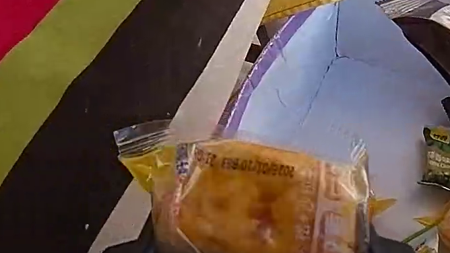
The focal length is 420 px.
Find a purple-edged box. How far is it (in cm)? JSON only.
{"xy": [301, 82], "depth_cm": 35.4}
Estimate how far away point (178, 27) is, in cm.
16.0
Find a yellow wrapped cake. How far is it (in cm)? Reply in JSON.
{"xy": [261, 223], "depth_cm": 9.3}
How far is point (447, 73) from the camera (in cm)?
15.4
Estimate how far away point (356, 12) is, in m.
0.370
